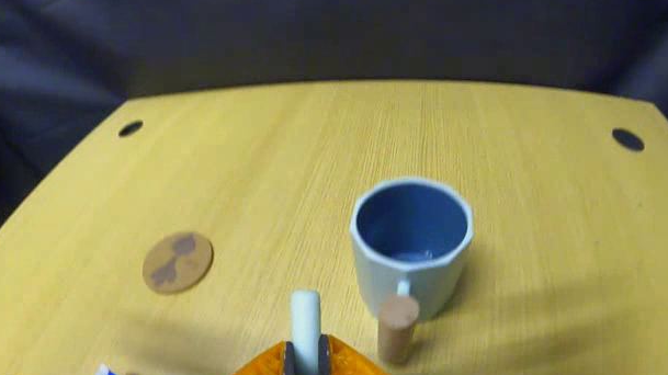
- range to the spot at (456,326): 240 mm
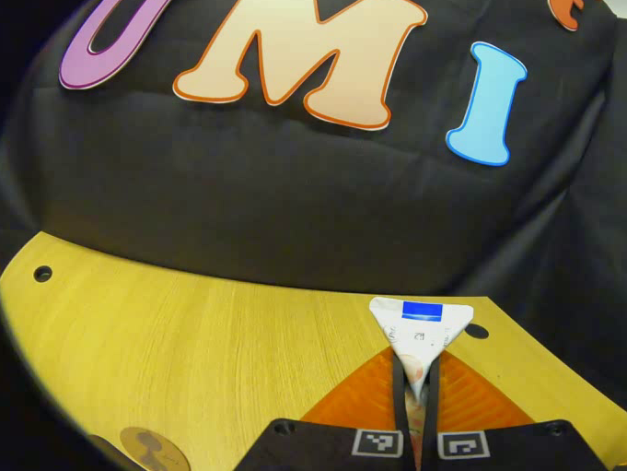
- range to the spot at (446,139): 456 mm
